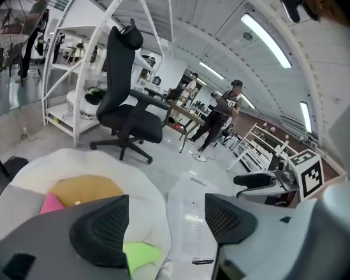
Check whether the bin near column 190, row 221 lies at a greater depth than the spot at column 179, row 149. Reply YES or NO.
Answer: NO
Tell me the distance between the bin near column 190, row 221 and the spot at column 217, row 155.
Answer: 2.480 m
Looking at this photo, what's the depth of the spot at column 216, row 192?
Answer: 0.814 m
Compute the depth of the spot at column 112, row 72 in camera coordinates.
Answer: 0.450 m
Camera distance of the spot at column 163, row 212?
Answer: 0.451 m
Between the spot at column 112, row 72 and the spot at column 163, row 212, what's the distance?
Answer: 0.880 m
Which sits further from the lens, the spot at column 217, row 155 or the spot at column 188, row 224?
Answer: the spot at column 217, row 155
